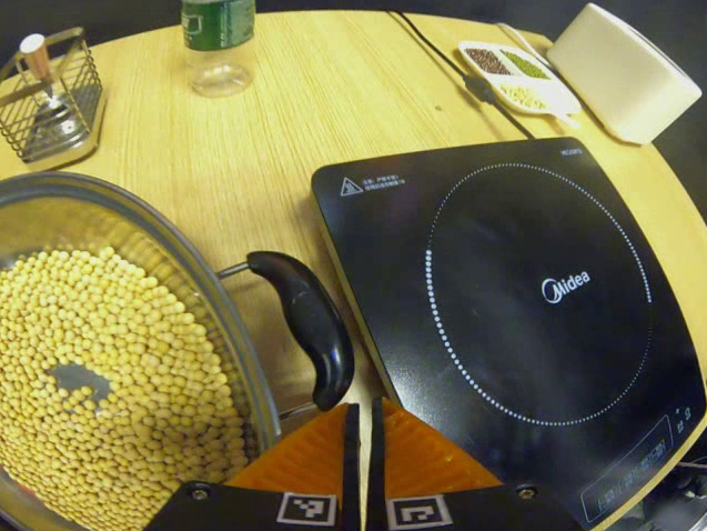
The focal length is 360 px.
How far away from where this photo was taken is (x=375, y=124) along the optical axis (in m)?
0.29

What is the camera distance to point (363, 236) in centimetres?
18.5

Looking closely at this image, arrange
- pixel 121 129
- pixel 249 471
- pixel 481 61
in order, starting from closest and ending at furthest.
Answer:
pixel 249 471 < pixel 121 129 < pixel 481 61

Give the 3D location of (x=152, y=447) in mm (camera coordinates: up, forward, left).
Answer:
(-117, 150, 112)

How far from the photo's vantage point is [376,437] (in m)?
0.11

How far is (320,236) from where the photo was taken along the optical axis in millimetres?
229

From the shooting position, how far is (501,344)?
0.17 metres

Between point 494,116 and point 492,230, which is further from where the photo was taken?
point 494,116

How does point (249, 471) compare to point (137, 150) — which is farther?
point (137, 150)

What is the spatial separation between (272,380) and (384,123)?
9.76 inches

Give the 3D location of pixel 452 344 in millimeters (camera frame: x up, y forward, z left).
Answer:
(-45, 168, -49)

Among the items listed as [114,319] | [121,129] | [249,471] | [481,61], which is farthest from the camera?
[481,61]

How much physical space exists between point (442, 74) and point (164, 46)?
336mm

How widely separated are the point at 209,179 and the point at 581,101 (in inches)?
19.07

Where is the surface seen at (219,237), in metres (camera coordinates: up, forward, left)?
(0.020, 0.218, 0.087)

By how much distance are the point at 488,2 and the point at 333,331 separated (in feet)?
2.20

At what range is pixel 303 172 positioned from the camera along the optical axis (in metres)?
0.25

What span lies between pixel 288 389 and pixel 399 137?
0.781 ft

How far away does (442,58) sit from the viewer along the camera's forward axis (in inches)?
13.87

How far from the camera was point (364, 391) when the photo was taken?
19.3 cm

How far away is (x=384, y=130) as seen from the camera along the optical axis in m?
0.28

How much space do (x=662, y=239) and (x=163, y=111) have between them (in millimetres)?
535

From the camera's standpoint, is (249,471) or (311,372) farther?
(311,372)
